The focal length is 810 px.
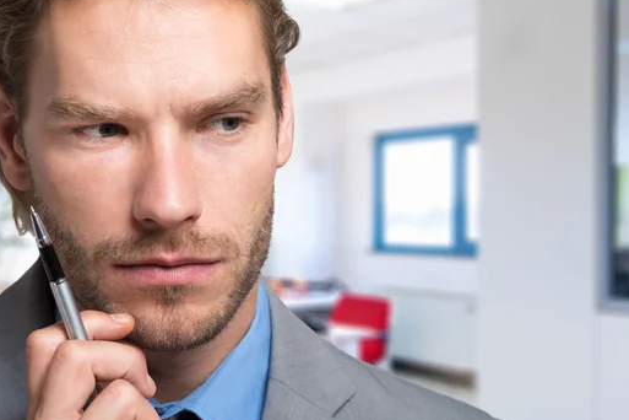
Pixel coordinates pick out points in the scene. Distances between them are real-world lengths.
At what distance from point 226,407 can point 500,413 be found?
7.88 feet

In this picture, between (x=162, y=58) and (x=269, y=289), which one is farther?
(x=269, y=289)

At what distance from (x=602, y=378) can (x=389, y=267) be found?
17.6 ft

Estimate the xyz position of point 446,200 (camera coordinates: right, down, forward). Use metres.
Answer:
(1.28, -0.09, 7.81)

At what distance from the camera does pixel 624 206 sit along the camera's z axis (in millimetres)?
2821

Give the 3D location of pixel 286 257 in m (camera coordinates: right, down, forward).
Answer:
(-0.31, 0.51, 8.73)

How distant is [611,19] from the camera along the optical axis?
2.82 meters

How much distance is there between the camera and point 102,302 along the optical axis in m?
0.87

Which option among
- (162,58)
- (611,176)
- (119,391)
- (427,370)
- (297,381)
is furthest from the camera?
(427,370)

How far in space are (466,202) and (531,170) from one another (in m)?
4.68

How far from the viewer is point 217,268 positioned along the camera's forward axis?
0.88 metres

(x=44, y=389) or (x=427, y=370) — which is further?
(x=427, y=370)

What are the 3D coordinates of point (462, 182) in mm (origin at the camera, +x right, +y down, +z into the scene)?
(1405, -261, 7652)

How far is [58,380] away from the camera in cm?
72

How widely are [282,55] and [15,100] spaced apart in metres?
0.36

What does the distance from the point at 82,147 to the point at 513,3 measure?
250 centimetres

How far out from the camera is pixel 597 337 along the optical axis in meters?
2.82

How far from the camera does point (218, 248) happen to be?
880 mm

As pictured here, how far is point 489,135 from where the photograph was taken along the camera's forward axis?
313 cm

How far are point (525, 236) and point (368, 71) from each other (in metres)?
4.84

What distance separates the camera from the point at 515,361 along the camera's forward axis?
307cm

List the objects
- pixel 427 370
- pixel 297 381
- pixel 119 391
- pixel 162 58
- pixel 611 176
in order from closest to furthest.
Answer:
1. pixel 119 391
2. pixel 162 58
3. pixel 297 381
4. pixel 611 176
5. pixel 427 370

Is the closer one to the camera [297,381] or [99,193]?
[99,193]
